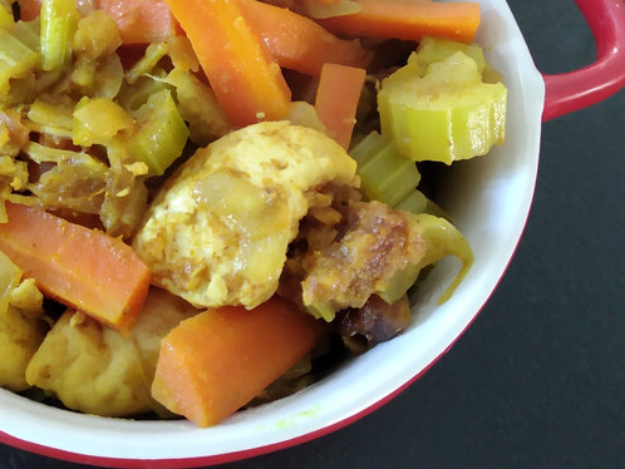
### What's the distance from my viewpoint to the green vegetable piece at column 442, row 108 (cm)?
I'd say 26.8cm.

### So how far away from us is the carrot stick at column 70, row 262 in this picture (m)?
0.257m or so.

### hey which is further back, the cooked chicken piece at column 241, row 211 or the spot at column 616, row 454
the spot at column 616, row 454

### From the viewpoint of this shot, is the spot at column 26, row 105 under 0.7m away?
Yes.

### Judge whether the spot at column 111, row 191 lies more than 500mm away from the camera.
No.

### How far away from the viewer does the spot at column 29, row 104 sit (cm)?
27.2cm from the camera.

